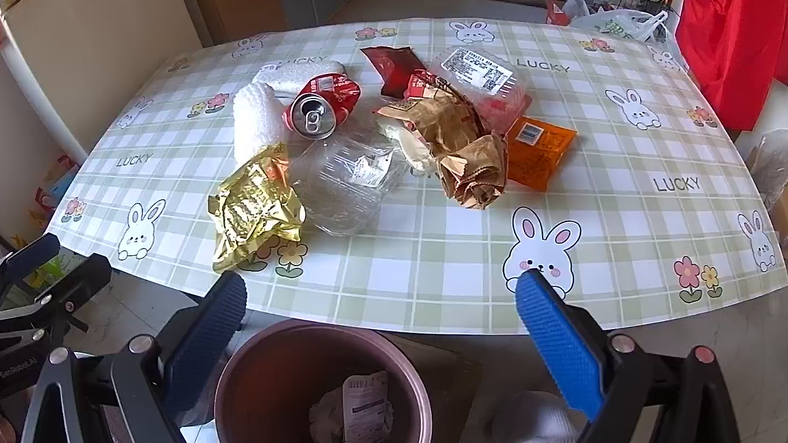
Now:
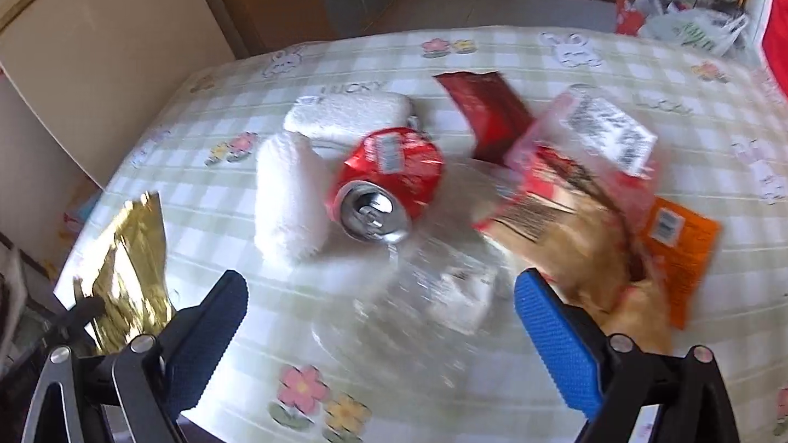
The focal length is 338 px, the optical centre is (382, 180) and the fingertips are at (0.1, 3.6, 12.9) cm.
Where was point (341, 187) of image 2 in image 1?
[294, 99]
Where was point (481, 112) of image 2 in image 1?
[390, 66]
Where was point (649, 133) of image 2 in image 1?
[508, 72]
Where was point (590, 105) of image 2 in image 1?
[464, 55]
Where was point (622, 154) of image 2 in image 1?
[486, 83]
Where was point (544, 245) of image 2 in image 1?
[409, 110]
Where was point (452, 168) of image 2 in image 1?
[368, 102]
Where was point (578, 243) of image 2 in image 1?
[430, 109]
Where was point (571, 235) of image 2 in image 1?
[426, 106]
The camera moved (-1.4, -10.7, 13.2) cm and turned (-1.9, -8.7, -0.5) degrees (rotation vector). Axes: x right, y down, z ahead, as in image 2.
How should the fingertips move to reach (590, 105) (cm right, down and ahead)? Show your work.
In image 1: (464, 55)
Lens distortion: large, but it mostly cancels out here
Corrected for the turn = (464, 55) rotated by (1.9, 8.7, 0.5) degrees = (524, 36)
Shift in y = 36 - 105 = -69 px
Pixels from centre = 36 - 180 = -144 px
Depth = (focal length * move down - pixels from centre * move ahead) / shift = (338 * (-10.7) - (-144) * 13.2) / (-69) = (-3616.6 - (-1900.8)) / (-69) = -1715.8 / (-69) = 24.9 cm
Right of the camera ≈ 18.2 cm
Down from the camera ≈ -6.5 cm
From the fingertips = (right, down, depth) - fingertips = (18.2, -6.5, 24.9) - (0.1, 3.6, 12.9) = (18.1, -10.1, 12.0) cm
If I closed now, would that point be between the fingertips? no
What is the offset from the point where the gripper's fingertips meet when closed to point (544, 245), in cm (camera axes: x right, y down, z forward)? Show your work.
In image 1: (409, 110)
Lens distortion: large, but it mostly cancels out here
Corrected for the turn = (409, 110) rotated by (1.9, 8.7, 0.5) degrees = (463, 97)
Shift in y = 97 - 245 = -148 px
Pixels from centre = 97 - 180 = -83 px
Depth = (focal length * move down - pixels from centre * move ahead) / shift = (338 * (-10.7) - (-83) * 13.2) / (-148) = (-3616.6 - (-1095.6)) / (-148) = -2521 / (-148) = 17.0 cm
Right of the camera ≈ 9.0 cm
Down from the camera ≈ 3.6 cm
From the fingertips = (right, down, depth) - fingertips = (9.0, 3.6, 17.0) - (0.1, 3.6, 12.9) = (8.9, 0.0, 4.1) cm
If I closed now, would that point be between the fingertips? no
